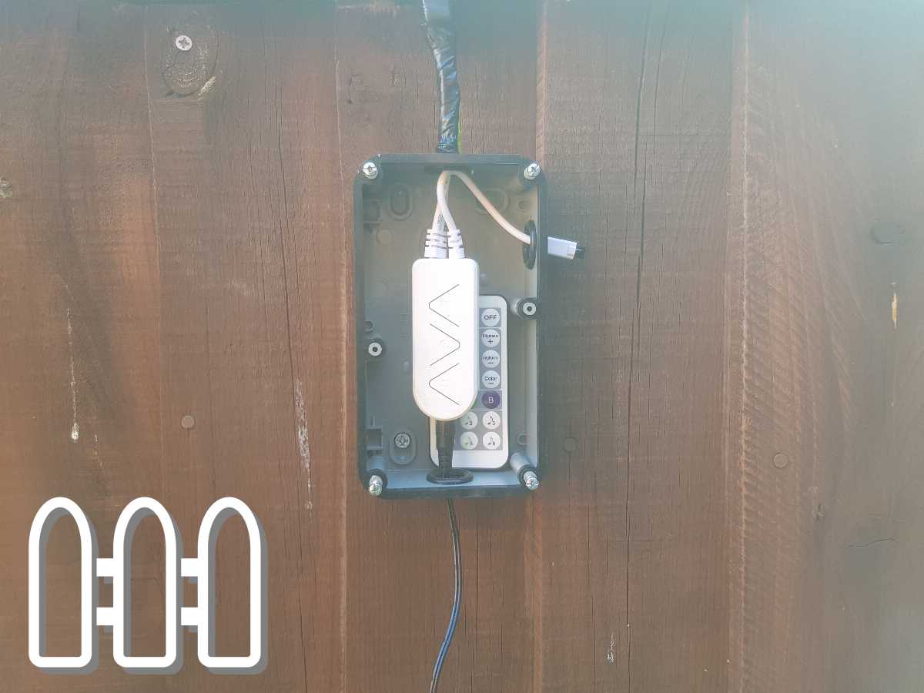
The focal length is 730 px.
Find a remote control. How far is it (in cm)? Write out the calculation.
Position in the image: (489, 399)
Edge pixels: (474, 467), (498, 296)
Apparent size = √((498 - 474)² + (467 - 296)²) = 173 px
Actual size ≈ 8.3 cm
Distance from the camera = focal length × actual size / apparent size = 730 × 8.3 / 173 = 35.0 cm
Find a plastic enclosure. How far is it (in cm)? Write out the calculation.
Position in the image: (389, 309)
Edge pixels: (425, 495), (447, 154)
Apparent size = √((447 - 425)² + (495 - 154)²) = 342 px
Actual size ≈ 16.4 cm
Distance from the camera = focal length × actual size / apparent size = 730 × 16.4 / 342 = 35.0 cm
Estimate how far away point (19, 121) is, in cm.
36.2
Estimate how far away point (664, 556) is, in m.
0.374
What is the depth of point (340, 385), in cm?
36.8
